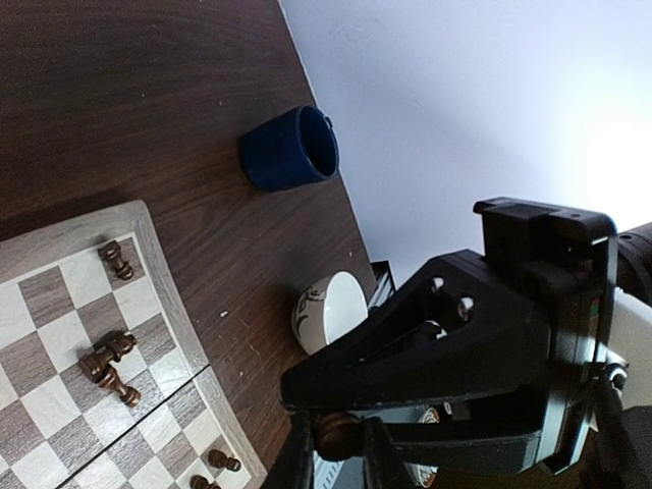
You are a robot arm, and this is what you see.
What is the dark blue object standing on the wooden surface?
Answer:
A mug
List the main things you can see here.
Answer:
Chessboard, chess pieces, mug, bowl, table, gripper
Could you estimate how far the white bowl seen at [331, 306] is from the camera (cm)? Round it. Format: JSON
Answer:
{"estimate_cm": 38}
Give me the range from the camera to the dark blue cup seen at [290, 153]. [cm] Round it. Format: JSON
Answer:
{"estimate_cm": 34}
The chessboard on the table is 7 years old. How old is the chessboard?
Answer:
The chessboard is 7 years old.
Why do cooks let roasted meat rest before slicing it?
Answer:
Resting helps the meat hold on to its juices when it is cut.
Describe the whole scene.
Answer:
A dark wooden table holds a checkered board with several brown chess pieces, some of them lying on their sides. A blue mug and a white patterned bowl stand near the table's edge, next to a pale wall. A black robot gripper reaches in from the right.
